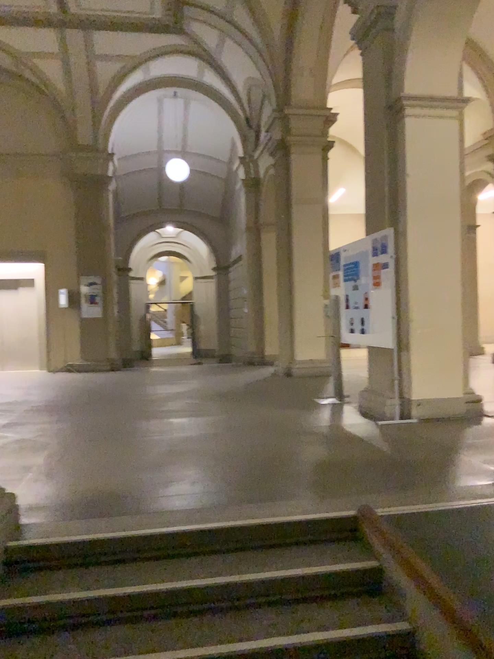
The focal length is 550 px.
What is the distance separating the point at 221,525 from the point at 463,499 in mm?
1395

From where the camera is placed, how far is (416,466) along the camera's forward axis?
150 inches

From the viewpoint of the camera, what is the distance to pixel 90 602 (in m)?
2.44

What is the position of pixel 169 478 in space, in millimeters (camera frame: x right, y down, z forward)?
(-508, 1045, 3650)

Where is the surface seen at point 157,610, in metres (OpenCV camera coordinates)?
(-0.40, 1.29, 2.46)

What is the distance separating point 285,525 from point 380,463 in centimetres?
125

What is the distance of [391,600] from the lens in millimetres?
2521

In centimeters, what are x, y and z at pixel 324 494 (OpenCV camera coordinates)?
(47, 103, 329)

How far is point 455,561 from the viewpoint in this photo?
247cm

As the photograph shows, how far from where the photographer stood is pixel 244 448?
4.45m

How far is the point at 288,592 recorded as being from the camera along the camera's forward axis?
8.53ft

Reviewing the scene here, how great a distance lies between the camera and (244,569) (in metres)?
2.64

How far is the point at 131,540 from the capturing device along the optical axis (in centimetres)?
277

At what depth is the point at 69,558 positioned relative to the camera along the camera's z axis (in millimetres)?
2682
